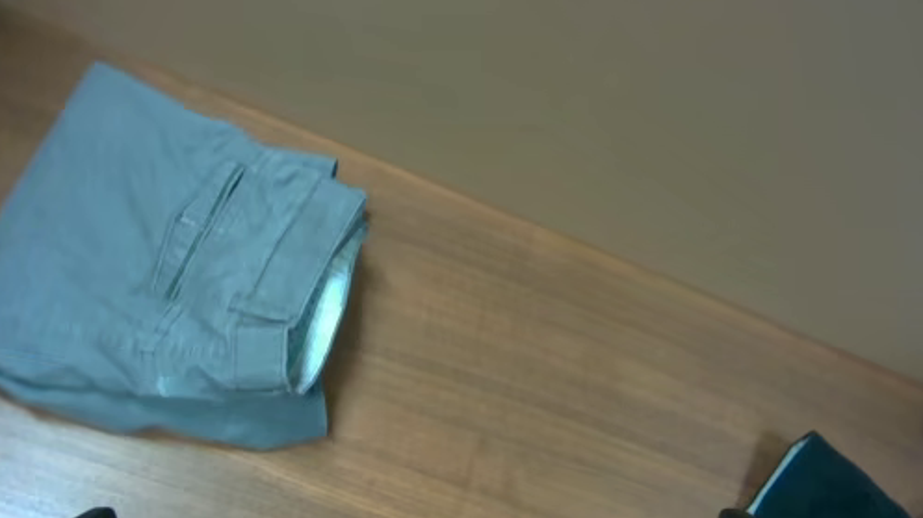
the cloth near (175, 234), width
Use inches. Close to 10in.
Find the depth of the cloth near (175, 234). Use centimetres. 46cm.
